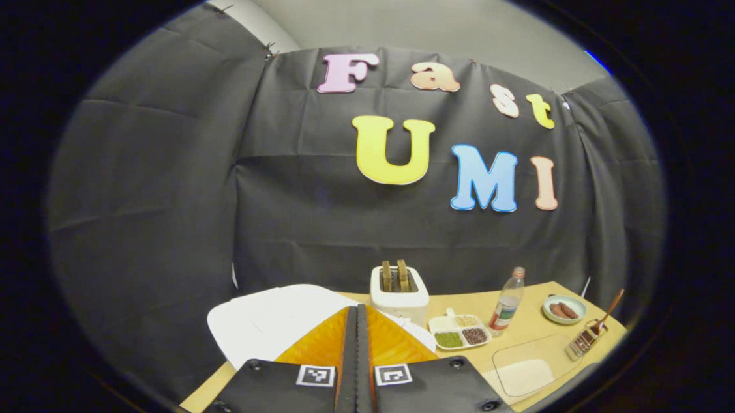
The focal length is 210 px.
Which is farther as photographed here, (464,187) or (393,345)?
(464,187)

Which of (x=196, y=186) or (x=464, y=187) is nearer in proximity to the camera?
(x=196, y=186)

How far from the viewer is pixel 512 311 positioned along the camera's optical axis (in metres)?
0.38

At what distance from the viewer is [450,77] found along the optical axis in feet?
2.70

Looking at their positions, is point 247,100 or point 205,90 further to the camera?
point 247,100

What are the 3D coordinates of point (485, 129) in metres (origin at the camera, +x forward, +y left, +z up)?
(0.811, -0.563, 0.420)

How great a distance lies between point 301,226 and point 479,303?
78.1 cm

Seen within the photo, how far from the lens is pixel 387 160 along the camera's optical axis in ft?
2.70

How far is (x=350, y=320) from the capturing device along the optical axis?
0.12m

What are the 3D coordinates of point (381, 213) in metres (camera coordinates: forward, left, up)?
(0.815, -0.054, -0.030)

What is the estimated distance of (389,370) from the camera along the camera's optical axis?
0.06m

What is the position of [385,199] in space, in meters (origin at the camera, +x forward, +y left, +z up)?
(0.815, -0.072, 0.034)

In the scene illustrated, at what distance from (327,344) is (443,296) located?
29.34 inches

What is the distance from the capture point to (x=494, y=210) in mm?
807

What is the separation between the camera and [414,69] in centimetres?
83.3

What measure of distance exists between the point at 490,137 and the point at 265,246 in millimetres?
1175

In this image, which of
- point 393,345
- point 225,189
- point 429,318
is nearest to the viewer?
point 393,345

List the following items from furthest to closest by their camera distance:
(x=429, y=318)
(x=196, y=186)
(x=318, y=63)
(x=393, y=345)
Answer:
(x=318, y=63) > (x=196, y=186) > (x=429, y=318) > (x=393, y=345)

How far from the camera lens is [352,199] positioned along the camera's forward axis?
2.675 ft

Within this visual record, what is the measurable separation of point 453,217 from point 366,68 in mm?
927

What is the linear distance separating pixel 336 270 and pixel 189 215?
65.7 cm

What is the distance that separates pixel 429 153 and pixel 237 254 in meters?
1.00

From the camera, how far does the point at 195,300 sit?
1.786ft
